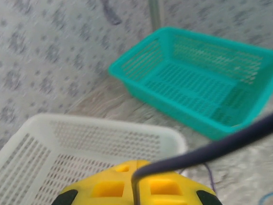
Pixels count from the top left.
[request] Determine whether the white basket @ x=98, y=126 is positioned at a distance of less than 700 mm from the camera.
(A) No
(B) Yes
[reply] B
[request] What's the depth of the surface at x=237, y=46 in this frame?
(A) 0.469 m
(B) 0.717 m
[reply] A
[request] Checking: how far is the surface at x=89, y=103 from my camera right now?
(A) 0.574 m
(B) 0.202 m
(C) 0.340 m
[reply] A
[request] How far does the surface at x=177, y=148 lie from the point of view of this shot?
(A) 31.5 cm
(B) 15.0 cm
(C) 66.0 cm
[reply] A
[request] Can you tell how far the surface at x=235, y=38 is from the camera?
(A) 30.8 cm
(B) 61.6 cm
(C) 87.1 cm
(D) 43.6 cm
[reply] B
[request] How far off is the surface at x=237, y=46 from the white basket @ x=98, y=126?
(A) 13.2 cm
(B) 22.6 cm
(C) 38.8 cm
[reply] C
